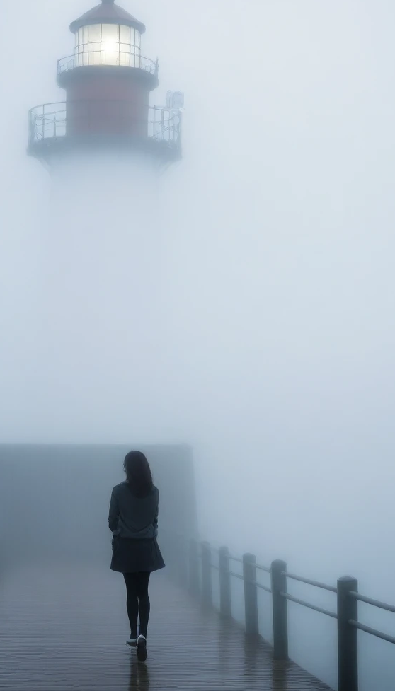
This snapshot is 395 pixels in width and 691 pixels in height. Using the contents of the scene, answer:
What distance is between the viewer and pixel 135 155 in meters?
28.5

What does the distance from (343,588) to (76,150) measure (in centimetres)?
2200

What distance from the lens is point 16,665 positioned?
9.90 meters

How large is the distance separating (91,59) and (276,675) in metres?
21.3

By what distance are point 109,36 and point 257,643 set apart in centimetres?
2013

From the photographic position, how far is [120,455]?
24243 mm

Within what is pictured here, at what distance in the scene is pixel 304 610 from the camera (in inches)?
1300

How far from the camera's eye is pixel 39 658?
34.0 feet

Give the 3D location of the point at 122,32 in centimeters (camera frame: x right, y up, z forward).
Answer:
(-197, 817, 2779)

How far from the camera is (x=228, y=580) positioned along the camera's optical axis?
13476 millimetres

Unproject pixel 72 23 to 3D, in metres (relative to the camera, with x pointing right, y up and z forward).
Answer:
(-3.27, 8.42, 27.81)

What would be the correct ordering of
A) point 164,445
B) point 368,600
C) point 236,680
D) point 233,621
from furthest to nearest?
1. point 164,445
2. point 233,621
3. point 236,680
4. point 368,600

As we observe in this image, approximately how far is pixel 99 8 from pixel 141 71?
2.73 meters

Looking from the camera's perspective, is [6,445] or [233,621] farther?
[6,445]

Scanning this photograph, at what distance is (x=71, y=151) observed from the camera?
28.3m

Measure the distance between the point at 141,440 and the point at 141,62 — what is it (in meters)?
9.93

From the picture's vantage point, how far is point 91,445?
957 inches

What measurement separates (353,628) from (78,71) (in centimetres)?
2189

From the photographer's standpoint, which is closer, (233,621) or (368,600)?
(368,600)

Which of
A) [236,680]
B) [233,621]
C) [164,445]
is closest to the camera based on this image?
[236,680]

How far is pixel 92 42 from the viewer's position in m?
27.8

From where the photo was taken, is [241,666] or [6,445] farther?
[6,445]

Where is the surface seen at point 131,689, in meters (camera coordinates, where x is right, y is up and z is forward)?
(-0.52, -2.72, 8.59)
